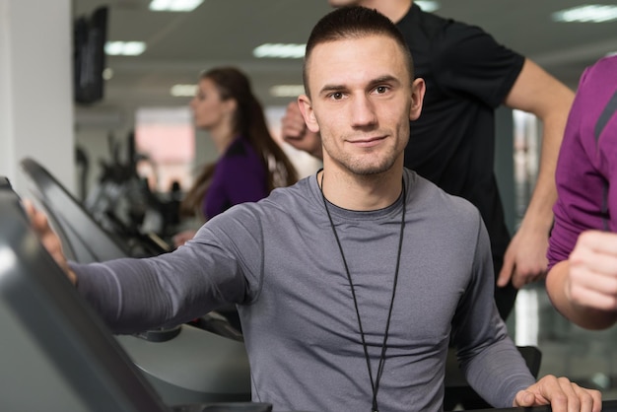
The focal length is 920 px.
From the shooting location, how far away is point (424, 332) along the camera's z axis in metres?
1.26

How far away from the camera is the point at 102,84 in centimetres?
373

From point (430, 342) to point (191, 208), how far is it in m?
2.41

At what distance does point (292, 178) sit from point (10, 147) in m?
1.29

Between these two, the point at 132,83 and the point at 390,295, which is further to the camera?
the point at 132,83

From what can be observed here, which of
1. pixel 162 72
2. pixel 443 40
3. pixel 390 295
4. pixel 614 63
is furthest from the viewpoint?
pixel 162 72

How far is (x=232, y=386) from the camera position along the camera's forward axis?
1.68 meters

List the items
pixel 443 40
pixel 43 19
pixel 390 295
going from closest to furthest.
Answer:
1. pixel 390 295
2. pixel 443 40
3. pixel 43 19

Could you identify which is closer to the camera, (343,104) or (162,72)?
(343,104)

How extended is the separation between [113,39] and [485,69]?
9510 millimetres

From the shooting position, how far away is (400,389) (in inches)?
49.3

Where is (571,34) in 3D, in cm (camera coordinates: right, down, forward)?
(301, -196, 1053)

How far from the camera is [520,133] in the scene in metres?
14.0

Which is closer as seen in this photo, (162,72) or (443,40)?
(443,40)

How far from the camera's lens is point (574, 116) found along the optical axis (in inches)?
40.3

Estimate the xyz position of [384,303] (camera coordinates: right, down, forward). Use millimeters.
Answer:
(104, 132, 1248)

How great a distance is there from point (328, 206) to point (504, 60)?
2.02ft

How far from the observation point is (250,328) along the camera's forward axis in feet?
4.24

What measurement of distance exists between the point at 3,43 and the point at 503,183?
2.46 metres

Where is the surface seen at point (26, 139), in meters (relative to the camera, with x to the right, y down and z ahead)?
(-1.12, -0.26, 3.63)

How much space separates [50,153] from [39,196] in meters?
1.72

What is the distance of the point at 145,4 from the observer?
8492 mm

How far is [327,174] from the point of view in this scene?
133cm
